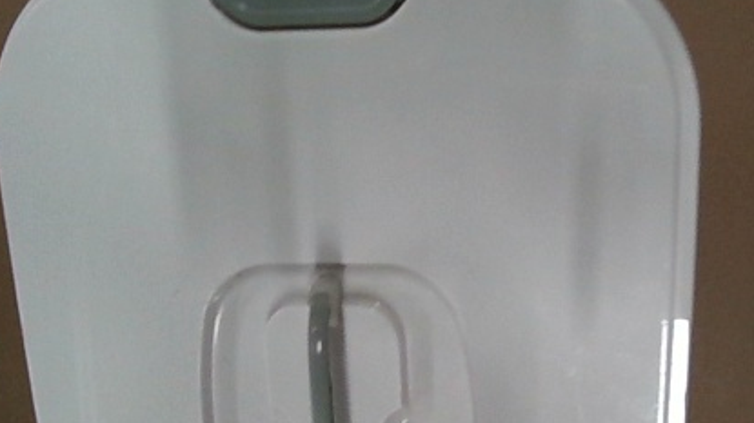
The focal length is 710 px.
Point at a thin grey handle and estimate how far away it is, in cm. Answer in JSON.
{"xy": [327, 338], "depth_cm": 23.6}
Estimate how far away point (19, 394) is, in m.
0.441
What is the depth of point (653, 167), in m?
0.209
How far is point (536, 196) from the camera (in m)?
0.217
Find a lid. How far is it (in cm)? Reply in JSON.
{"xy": [355, 280], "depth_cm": 23.4}
